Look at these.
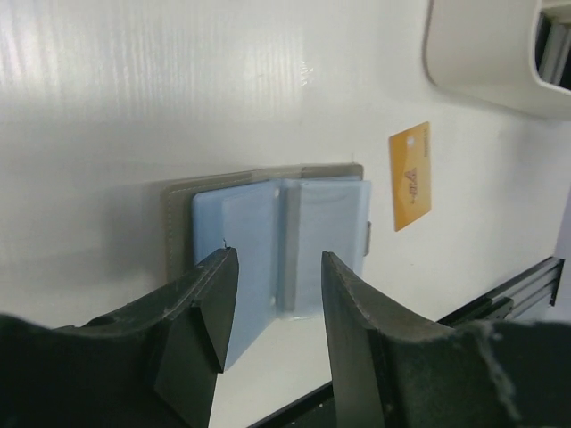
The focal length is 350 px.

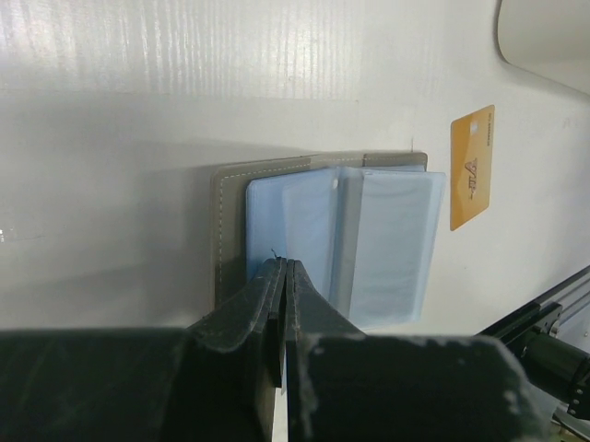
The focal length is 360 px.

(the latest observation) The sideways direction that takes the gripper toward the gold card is right.
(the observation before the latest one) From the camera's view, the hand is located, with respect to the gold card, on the left.
